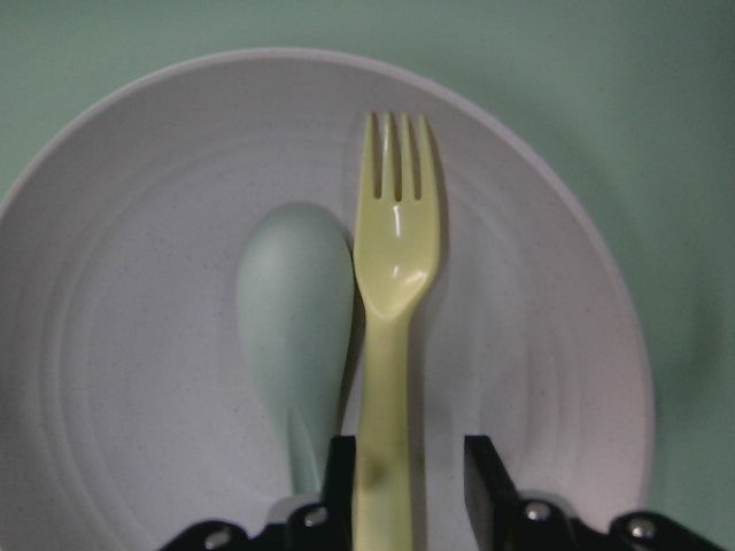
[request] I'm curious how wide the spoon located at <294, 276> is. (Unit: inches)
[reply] About 1.2 in, judging by the image.
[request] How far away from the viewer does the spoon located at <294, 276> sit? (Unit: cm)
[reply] About 15.1 cm from the camera.
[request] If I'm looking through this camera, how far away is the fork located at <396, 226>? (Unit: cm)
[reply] Approximately 15.3 cm.
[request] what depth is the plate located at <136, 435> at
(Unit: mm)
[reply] I'd estimate 178 mm.
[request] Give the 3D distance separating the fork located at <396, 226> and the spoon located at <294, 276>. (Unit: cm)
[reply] 3.2 cm or so.
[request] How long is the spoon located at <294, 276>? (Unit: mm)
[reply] Approximately 90 mm.
